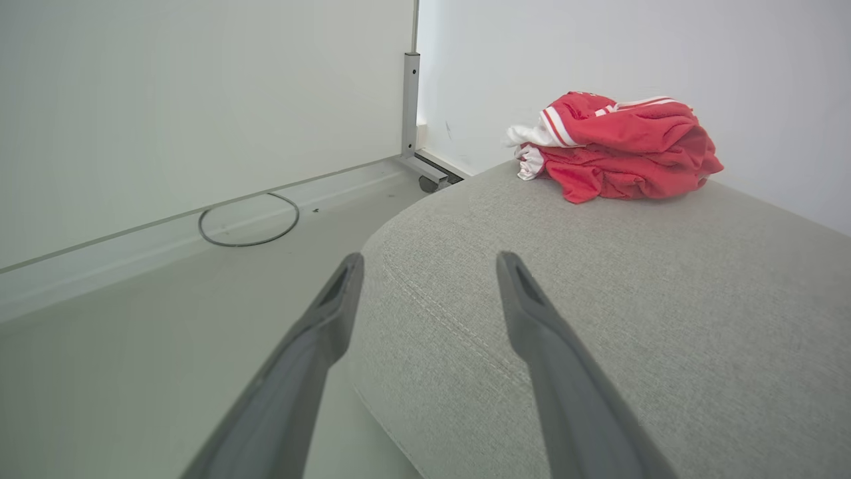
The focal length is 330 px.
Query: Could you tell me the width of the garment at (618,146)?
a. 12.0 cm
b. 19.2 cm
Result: a. 12.0 cm
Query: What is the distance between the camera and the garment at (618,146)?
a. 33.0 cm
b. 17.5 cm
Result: a. 33.0 cm
